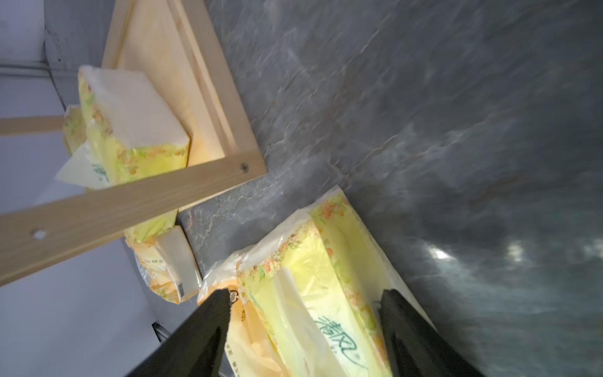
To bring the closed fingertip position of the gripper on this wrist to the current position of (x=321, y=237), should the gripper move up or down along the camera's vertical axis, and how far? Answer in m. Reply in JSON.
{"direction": "up", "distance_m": 0.028}

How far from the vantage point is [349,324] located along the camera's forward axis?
0.094 metres

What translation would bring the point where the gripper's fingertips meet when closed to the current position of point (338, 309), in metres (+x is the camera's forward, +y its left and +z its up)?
(0.001, -0.016, -0.003)

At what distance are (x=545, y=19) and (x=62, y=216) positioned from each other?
0.186 meters

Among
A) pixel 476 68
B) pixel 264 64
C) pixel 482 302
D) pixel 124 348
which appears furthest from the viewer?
pixel 124 348

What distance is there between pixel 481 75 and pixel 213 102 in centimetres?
14.7

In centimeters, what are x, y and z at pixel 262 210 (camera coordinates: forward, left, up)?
(18.1, 3.4, -2.1)

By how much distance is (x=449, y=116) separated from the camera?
91mm

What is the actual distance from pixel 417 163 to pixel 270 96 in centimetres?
9.9

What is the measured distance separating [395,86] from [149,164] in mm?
168

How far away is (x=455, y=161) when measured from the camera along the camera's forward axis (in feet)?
0.309

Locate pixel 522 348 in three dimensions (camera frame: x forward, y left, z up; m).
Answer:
(0.099, -0.103, -0.072)

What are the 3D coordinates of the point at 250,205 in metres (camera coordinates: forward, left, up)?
(0.188, 0.046, -0.018)

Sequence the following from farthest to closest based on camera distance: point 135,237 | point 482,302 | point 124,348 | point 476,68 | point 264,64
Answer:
point 124,348, point 135,237, point 264,64, point 482,302, point 476,68

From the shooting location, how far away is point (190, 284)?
0.951 feet

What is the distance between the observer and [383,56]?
9.9 cm

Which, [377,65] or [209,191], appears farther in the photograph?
[209,191]

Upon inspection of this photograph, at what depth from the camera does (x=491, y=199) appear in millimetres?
91

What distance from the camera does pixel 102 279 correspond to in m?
0.566

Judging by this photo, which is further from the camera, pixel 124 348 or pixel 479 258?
pixel 124 348

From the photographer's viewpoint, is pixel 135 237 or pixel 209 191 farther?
pixel 135 237

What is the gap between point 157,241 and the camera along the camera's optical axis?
0.893 ft

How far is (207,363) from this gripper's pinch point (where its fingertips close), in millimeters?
42

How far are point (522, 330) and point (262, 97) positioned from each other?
7.18 inches

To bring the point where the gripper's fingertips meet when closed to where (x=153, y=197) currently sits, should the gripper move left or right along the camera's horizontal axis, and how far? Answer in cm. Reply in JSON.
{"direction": "left", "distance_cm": 7.5}

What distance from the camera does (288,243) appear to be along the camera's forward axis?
4.28 inches

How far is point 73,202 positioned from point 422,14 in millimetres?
159
